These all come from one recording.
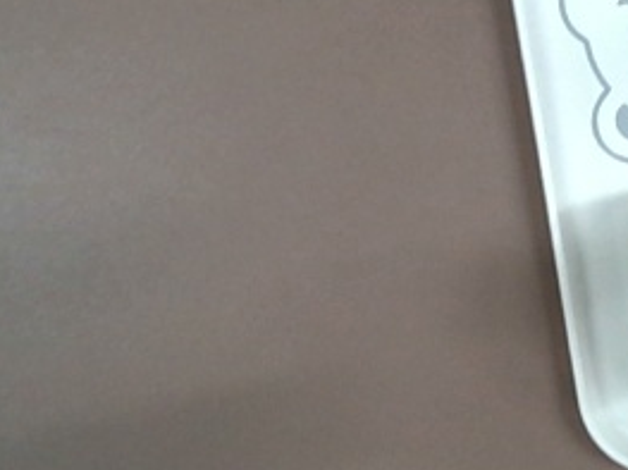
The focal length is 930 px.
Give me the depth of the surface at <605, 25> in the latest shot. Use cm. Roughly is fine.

about 32cm

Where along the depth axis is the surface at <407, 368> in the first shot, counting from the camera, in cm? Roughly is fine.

about 36cm

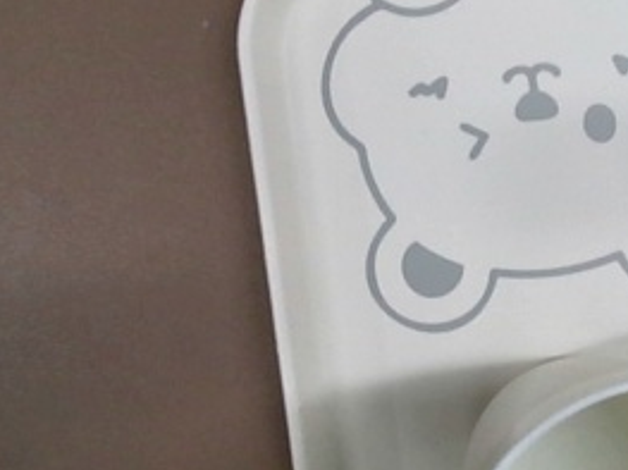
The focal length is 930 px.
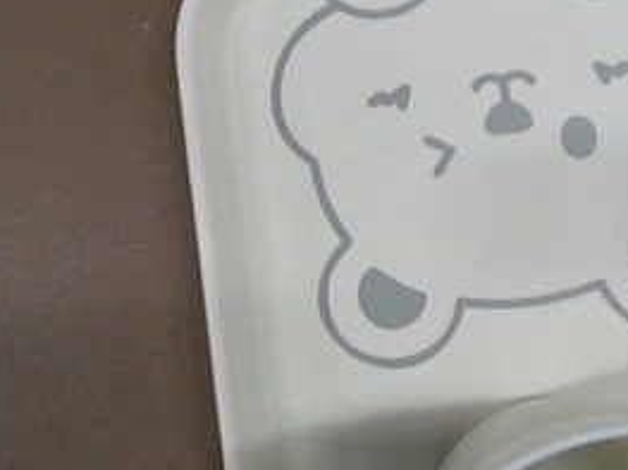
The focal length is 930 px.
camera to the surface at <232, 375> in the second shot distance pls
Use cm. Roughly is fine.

about 24cm

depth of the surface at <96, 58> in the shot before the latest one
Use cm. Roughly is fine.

about 24cm

